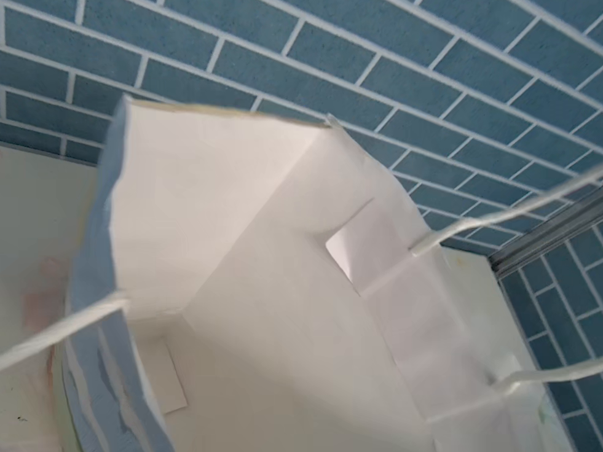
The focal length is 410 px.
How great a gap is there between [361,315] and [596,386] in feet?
2.154

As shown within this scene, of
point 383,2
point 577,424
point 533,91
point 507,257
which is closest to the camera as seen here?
point 383,2

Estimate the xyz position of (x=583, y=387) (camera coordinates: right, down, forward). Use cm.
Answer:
(42.2, 23.7, 70.5)

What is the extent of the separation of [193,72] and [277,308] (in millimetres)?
272

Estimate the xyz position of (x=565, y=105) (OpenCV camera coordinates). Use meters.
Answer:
(0.302, -0.127, 0.582)

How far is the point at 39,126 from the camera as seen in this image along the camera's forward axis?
0.417 meters

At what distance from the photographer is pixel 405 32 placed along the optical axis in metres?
0.447

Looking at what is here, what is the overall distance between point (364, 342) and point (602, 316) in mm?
657

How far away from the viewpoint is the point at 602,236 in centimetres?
75.0

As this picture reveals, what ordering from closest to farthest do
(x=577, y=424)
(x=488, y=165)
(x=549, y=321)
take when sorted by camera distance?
(x=488, y=165) < (x=577, y=424) < (x=549, y=321)

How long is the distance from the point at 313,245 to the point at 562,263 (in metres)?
0.696

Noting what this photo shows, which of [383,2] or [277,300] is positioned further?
[383,2]

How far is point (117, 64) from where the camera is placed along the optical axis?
1.287 feet

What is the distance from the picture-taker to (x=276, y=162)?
0.211 m

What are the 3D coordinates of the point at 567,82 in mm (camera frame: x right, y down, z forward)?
(285, -144, 550)

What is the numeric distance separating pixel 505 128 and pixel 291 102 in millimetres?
283

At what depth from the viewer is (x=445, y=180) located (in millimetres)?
646

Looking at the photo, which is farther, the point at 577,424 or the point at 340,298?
the point at 577,424

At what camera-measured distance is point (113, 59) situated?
0.389 m

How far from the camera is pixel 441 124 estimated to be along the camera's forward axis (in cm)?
55.6

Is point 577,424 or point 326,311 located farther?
point 577,424

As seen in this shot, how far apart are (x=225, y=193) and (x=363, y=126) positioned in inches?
13.53

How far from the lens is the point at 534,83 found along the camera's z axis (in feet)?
1.772
